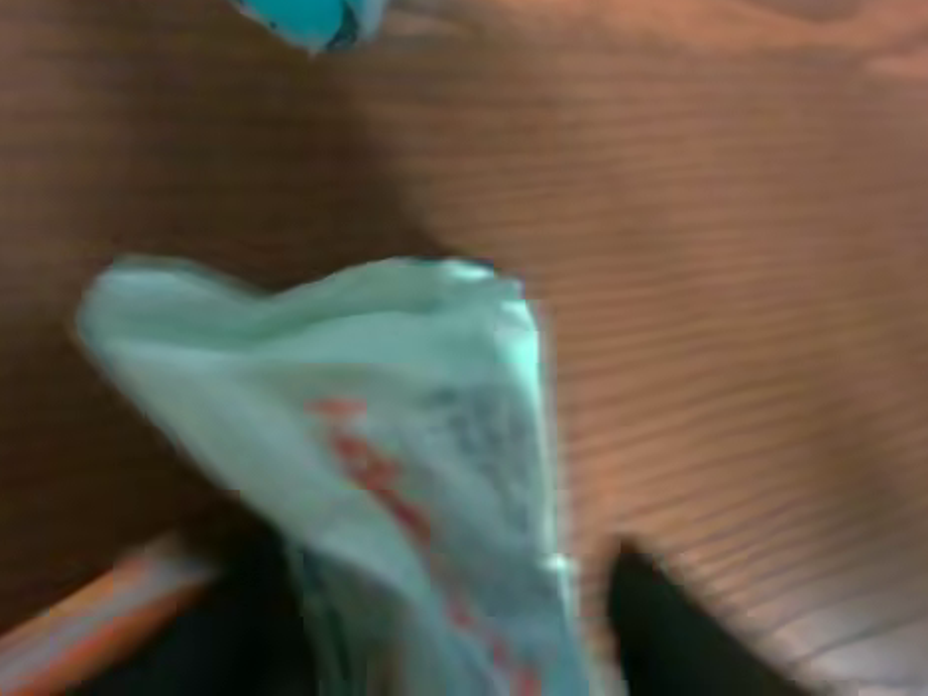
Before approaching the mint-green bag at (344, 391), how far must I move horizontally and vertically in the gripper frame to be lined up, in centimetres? left by 1.2 and up by 2.5
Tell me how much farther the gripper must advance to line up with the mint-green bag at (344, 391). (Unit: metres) 0.008
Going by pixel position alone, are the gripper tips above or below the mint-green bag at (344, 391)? below
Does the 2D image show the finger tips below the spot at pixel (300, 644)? no
